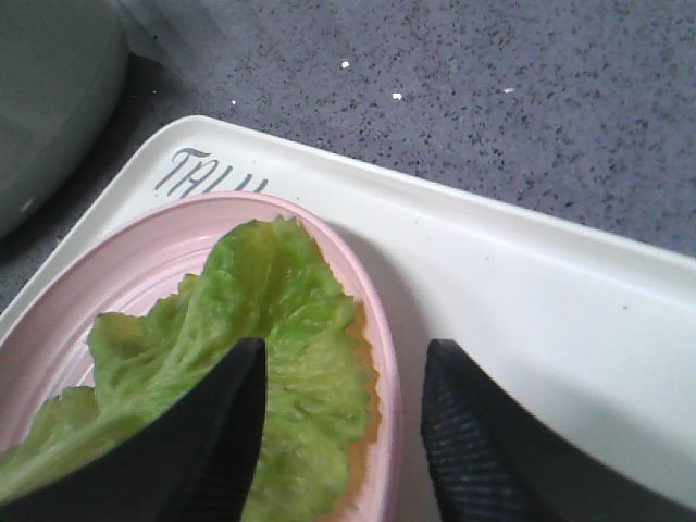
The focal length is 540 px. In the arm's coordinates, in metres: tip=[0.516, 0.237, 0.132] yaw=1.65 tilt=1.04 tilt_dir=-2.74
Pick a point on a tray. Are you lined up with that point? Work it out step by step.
Tray: pixel (576, 314)
Going straight down, the gripper lands at: (420, 431)
Gap right in the picture ≈ 0.048 m
Gap up in the picture ≈ 0.028 m
Picture right, in the arm's axes = (cos(yaw), sin(yaw)) = (cos(1.65), sin(1.65)) = (-0.079, 0.997)
Picture up, in the arm's axes = (-sin(yaw), cos(yaw)) = (-0.997, -0.079)
Move = gap right × picture right + gap up × picture up = 0.048 × (-0.079, 0.997) + 0.028 × (-0.997, -0.079) = (-0.032, 0.046) m
New position = tip + move = (0.516, 0.237) + (-0.032, 0.046) = (0.484, 0.283) m
Distance to move = √((-0.032)² + 0.046²) = 0.056 m
Lined up (within 0.02 m)? 0.056 ≥ 0.02, so no
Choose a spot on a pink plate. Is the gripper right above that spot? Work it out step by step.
Pink plate: pixel (136, 266)
Going straight down, the gripper lands at: (420, 431)
Gap right in the picture ≈ -0.132 m
Gap up in the picture ≈ 0.090 m
Picture right, in the arm's axes = (cos(yaw), sin(yaw)) = (cos(1.65), sin(1.65)) = (-0.079, 0.997)
Picture up, in the arm's axes = (-sin(yaw), cos(yaw)) = (-0.997, -0.079)
Move = gap right × picture right + gap up × picture up = -0.132 × (-0.079, 0.997) + 0.090 × (-0.997, -0.079) = (-0.079, -0.139) m
New position = tip + move = (0.516, 0.237) + (-0.079, -0.139) = (0.437, 0.098) m
Distance to move = √((-0.079)² + (-0.139)²) = 0.160 m
Lined up (within 0.02 m)? 0.160 ≥ 0.02, so no
